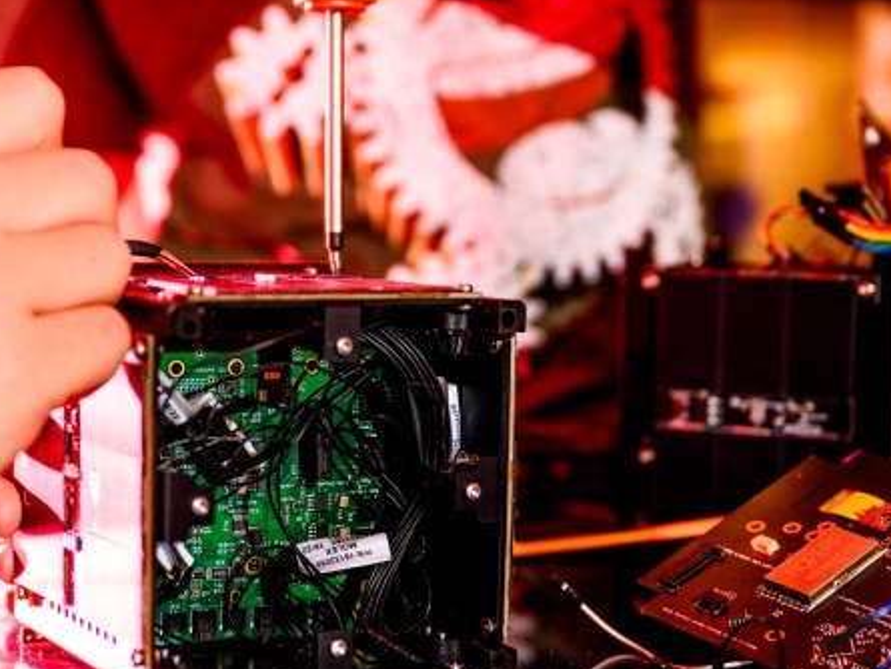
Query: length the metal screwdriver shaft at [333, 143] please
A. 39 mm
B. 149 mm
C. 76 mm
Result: C.
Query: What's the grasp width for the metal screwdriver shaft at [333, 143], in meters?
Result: 0.005 m
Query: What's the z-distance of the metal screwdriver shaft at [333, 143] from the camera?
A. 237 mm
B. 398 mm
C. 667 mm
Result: C.
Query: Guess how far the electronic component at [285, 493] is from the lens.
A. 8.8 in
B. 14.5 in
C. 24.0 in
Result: C.
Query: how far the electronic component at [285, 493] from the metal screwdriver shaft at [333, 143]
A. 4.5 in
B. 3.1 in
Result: A.
